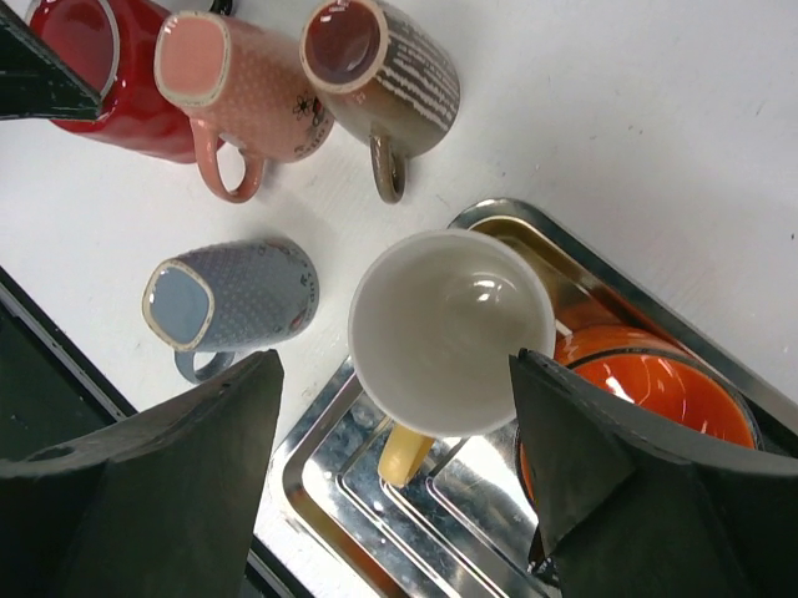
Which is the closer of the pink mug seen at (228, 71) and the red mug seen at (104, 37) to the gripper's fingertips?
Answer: pink mug
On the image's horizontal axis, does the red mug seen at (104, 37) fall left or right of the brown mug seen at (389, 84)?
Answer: left
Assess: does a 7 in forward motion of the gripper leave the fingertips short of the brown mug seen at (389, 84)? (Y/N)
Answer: N
